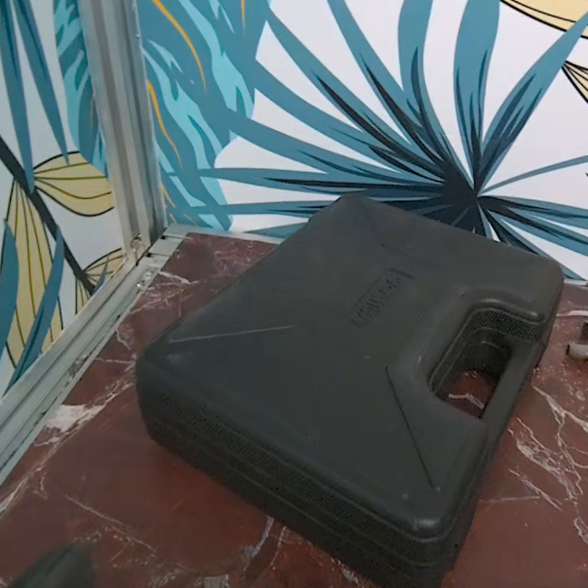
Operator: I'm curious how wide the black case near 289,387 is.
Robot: 18.1 cm.
